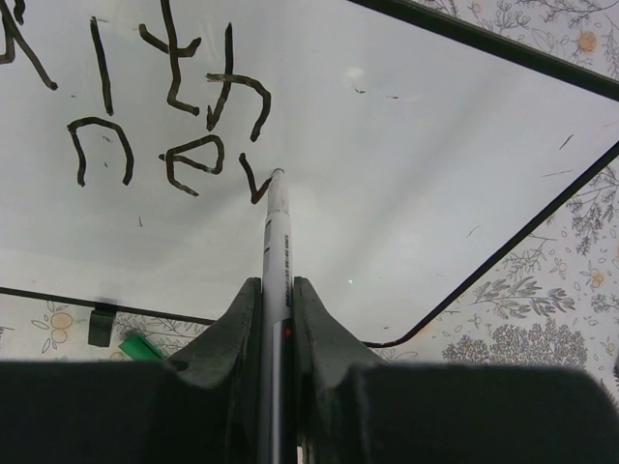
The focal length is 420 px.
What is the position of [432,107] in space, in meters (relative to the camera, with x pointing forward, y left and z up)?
(0.165, -0.047, 0.048)

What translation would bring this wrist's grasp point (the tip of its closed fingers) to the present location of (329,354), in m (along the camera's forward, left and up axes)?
(-0.068, -0.015, -0.004)

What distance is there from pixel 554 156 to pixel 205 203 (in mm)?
155

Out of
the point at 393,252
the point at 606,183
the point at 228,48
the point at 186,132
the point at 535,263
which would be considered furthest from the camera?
the point at 606,183

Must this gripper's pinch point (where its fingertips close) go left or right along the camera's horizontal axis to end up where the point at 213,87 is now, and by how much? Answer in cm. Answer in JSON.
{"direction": "left", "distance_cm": 2.4}

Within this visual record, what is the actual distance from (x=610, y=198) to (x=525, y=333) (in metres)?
0.151

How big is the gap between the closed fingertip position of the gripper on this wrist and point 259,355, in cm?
4.5

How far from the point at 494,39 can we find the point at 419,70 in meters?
0.025

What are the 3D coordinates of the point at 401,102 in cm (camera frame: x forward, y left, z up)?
(16.3, -3.5, 4.9)

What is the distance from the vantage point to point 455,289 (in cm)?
25.4

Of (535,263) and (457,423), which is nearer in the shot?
(457,423)

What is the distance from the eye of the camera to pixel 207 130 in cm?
16.7

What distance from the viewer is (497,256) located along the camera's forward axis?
0.757ft

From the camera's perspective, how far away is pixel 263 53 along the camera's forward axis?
14.5cm

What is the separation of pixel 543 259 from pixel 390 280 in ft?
0.674

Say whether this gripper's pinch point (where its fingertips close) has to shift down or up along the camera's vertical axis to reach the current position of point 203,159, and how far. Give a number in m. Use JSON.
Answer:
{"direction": "up", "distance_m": 0.051}

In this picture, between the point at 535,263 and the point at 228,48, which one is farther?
the point at 535,263

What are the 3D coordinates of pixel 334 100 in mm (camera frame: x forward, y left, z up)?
(160, -9, 50)

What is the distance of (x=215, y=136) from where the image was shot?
16.9 cm

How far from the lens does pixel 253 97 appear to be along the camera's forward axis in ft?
0.516

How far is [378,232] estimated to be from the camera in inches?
8.46

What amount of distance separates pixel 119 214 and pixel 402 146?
0.135 m

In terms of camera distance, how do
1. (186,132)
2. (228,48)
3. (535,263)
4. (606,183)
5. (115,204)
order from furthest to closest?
1. (606,183)
2. (535,263)
3. (115,204)
4. (186,132)
5. (228,48)

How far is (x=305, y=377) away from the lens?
0.073 m

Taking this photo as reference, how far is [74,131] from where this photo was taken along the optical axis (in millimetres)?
162

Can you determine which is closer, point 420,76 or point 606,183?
point 420,76

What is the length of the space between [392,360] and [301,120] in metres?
0.233
